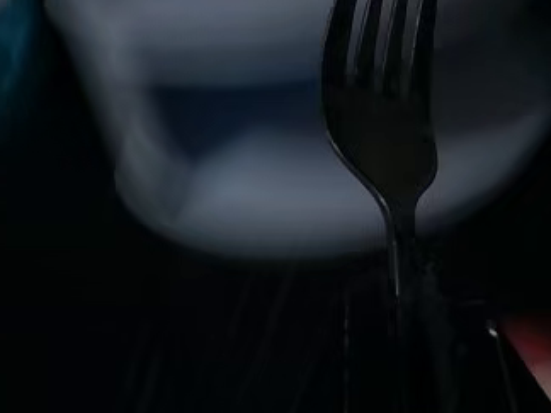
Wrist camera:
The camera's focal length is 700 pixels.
Q1. How far away does the fork at pixel (380, 97) sit from the point where this was shot, in cm?
A1. 12.6

Q2. What's the range from the camera to the spot at pixel (378, 143), in cm?
A2. 12.0

Q3. Any idea how far the fork at pixel (380, 97) is from the spot at pixel (359, 101), in cm?
A3. 0.4

Q4. Let me check the distance from the spot at pixel (541, 359) to the spot at pixel (322, 376). (in cm)
A4. 14.0

